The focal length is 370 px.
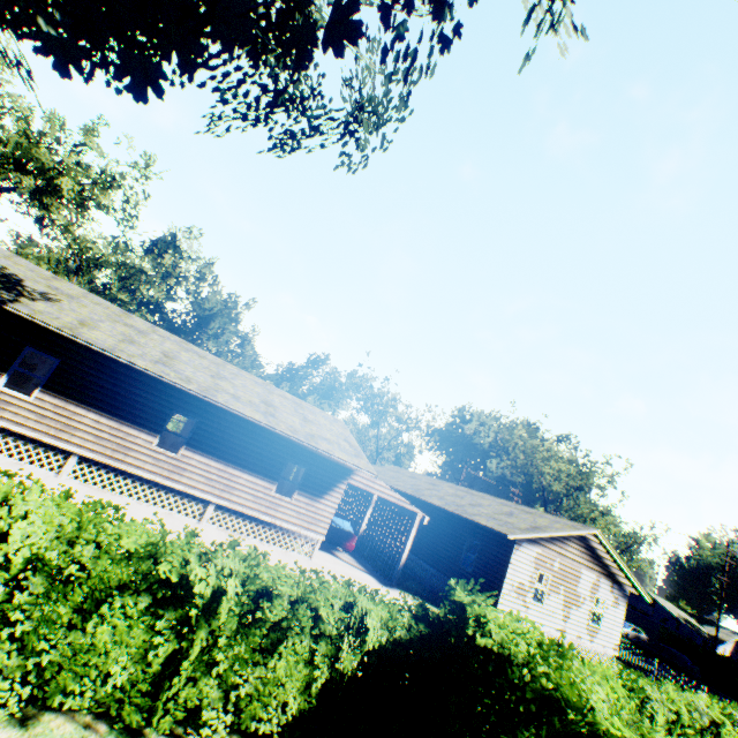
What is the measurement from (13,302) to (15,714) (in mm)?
11932

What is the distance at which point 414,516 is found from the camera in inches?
757

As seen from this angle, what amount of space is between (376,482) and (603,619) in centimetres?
1574

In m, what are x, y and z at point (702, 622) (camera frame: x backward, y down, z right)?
(-47.53, 32.60, 43.00)

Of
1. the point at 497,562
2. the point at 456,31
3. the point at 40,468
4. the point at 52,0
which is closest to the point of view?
the point at 456,31

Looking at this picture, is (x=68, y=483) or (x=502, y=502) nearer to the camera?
(x=68, y=483)

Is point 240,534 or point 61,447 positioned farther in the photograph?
point 240,534

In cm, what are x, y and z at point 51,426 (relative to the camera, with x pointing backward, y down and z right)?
(-1263, 195, -1088)

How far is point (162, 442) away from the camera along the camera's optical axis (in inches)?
894

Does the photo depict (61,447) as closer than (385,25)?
No

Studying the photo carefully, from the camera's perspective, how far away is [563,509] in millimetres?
63406

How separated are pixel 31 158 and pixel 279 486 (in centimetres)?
2568

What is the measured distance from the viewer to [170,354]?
1579 cm

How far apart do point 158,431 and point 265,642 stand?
35.6ft

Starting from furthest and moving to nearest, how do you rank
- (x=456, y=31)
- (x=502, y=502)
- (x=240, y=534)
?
(x=502, y=502) > (x=240, y=534) > (x=456, y=31)

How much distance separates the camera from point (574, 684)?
4531 millimetres

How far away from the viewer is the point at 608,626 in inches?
824

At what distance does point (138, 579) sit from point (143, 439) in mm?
10475

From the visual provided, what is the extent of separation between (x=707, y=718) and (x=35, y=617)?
646 inches

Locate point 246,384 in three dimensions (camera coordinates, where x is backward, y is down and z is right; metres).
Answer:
(-18.17, 0.77, -6.05)

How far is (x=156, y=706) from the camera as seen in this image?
4.91 meters

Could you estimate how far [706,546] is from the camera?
76.7 metres

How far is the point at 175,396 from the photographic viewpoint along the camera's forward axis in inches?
566
